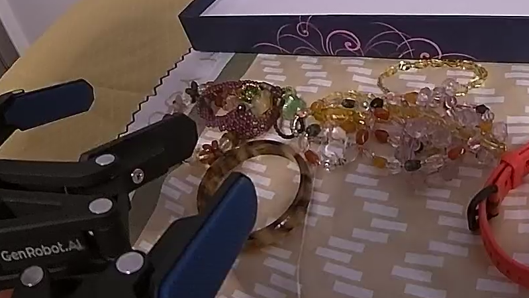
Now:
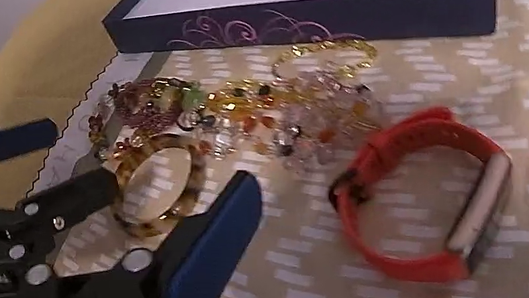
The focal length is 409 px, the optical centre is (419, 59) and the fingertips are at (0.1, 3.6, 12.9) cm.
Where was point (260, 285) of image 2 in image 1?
out of view
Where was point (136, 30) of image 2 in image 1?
[219, 29]
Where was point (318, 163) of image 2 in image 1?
[442, 179]
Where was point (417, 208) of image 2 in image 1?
out of view
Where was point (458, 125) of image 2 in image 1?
out of view
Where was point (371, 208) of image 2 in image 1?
[500, 223]
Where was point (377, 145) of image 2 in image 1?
[512, 164]
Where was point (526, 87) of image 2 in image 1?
out of view
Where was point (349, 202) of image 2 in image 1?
[486, 218]
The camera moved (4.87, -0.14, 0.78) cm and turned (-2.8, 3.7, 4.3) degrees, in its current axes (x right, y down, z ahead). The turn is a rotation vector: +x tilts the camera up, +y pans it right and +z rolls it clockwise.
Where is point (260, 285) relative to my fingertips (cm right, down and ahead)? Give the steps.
Same point in image 1: out of view, so can't triangulate
Depth ≈ 13.6 cm
Right of the camera ≈ -6.4 cm
Down from the camera ≈ 9.0 cm
Offset = (right, down, depth) - fingertips = (-6.4, 9.0, 13.6) - (0.1, 3.6, 12.9) = (-6.5, 5.4, 0.7) cm
Between the fingers? no
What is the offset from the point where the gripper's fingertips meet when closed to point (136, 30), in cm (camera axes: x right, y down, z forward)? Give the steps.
Same point in image 1: (219, 29)
Lens distortion: too large to triangulate
Depth ≈ 25.3 cm
Right of the camera ≈ -21.3 cm
Down from the camera ≈ -2.1 cm
Offset = (right, down, depth) - fingertips = (-21.3, -2.1, 25.3) - (0.1, 3.6, 12.9) = (-21.4, -5.7, 12.4) cm
Between the fingers? no
